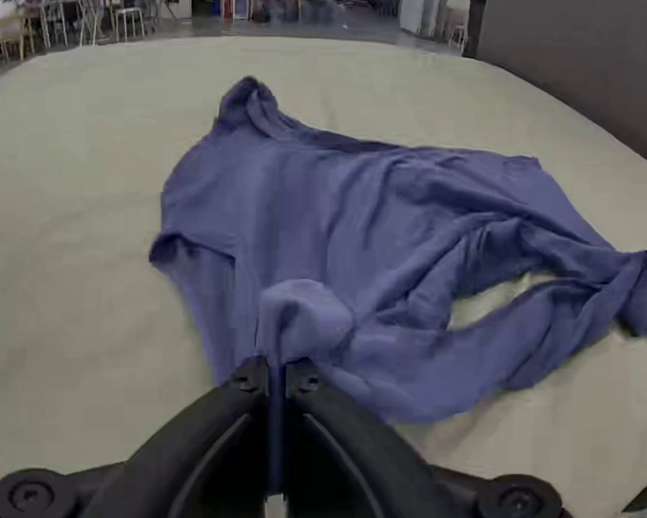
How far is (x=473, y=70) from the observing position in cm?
107.1

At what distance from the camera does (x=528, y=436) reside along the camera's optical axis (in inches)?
8.18

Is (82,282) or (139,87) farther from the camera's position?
(139,87)

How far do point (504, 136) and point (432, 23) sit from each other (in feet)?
22.52

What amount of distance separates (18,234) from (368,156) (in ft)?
1.35

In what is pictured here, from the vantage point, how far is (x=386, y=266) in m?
0.30

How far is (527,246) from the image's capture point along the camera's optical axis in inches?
12.35

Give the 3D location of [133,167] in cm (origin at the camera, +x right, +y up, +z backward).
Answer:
(-22.9, 10.7, -36.2)

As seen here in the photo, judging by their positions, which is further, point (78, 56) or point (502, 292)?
point (78, 56)

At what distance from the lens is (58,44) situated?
343.3 cm

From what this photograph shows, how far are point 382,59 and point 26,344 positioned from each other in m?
1.11

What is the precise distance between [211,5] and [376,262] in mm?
7685

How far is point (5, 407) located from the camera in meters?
0.15

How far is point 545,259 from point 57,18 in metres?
5.88

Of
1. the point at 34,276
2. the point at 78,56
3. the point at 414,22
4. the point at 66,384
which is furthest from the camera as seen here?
the point at 414,22

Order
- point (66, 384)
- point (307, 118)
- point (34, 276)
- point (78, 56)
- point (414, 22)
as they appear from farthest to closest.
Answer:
point (414, 22)
point (78, 56)
point (307, 118)
point (34, 276)
point (66, 384)

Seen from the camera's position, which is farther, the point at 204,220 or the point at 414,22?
the point at 414,22

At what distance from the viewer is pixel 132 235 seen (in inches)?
11.07

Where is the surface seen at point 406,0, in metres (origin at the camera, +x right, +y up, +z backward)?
(1.944, 5.302, -5.750)

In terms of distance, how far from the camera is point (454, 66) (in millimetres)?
1041

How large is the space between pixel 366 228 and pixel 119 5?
5509 mm

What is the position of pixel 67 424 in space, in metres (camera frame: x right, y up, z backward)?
(-0.151, -0.109, -0.158)

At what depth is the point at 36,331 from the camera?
0.637ft
